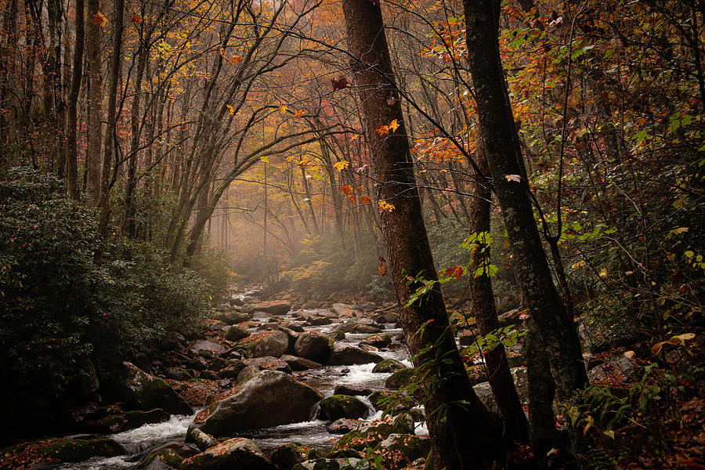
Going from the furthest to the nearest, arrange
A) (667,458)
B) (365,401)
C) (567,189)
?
1. (365,401)
2. (567,189)
3. (667,458)

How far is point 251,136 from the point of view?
18375 millimetres

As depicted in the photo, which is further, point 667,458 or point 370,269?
point 370,269

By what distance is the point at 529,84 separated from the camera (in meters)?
4.74

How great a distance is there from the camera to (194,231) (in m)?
13.6

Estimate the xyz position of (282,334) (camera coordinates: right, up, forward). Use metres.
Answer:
(-2.07, -2.93, 10.84)

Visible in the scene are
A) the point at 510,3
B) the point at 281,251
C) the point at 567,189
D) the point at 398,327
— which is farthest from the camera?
the point at 281,251

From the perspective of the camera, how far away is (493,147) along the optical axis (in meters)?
2.73

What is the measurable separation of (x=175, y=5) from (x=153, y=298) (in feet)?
29.1

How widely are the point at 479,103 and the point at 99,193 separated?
8.87m

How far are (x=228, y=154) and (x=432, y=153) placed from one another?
76.0 feet

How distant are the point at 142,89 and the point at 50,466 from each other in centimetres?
1080

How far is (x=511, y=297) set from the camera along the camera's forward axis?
12.4m

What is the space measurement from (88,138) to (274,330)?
6.94 meters

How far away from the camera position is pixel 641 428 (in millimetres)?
2432

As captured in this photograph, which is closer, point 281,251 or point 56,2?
point 56,2

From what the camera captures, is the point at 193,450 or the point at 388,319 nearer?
the point at 193,450

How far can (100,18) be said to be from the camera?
7250 mm

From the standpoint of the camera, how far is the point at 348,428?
612 centimetres

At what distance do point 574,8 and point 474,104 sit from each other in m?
1.38

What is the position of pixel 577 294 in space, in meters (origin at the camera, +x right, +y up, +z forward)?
(5.35, -1.42, 8.72)

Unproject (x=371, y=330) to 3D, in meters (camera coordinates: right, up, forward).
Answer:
(0.71, -3.53, 13.50)

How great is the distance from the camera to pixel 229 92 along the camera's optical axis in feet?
38.6
